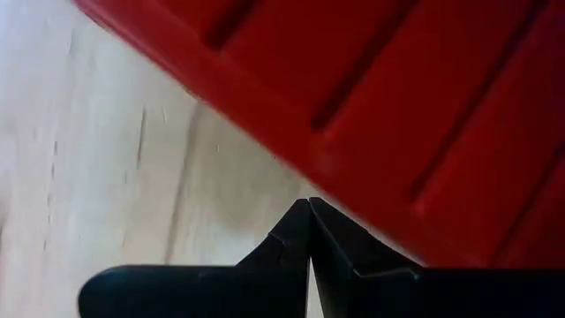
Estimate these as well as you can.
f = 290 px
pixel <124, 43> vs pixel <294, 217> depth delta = 22 mm
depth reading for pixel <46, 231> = 113 mm
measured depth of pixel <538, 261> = 122 mm
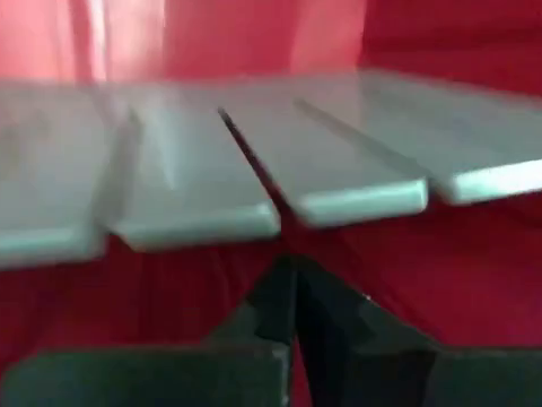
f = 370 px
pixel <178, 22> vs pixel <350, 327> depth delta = 147 mm
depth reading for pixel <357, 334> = 61 mm
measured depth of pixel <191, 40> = 215 mm
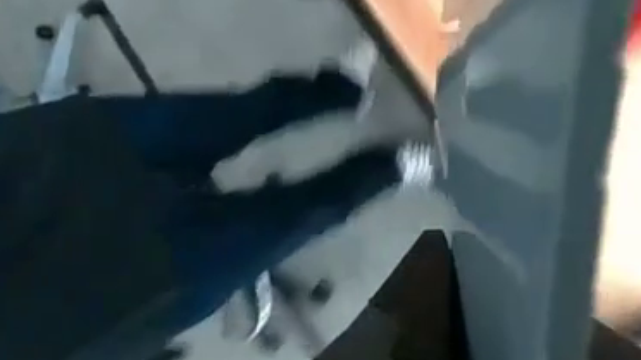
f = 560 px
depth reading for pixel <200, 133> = 1102 mm
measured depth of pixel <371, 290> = 1660 mm
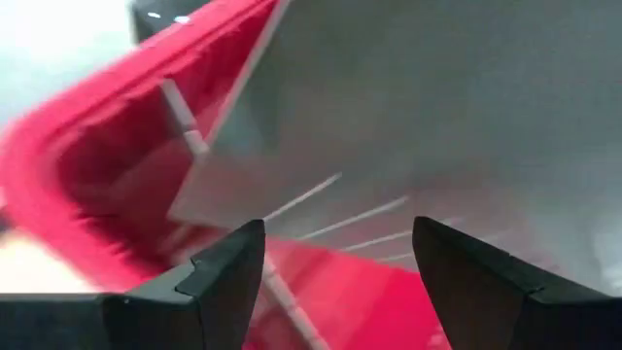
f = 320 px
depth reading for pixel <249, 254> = 83 mm
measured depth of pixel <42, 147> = 182 mm
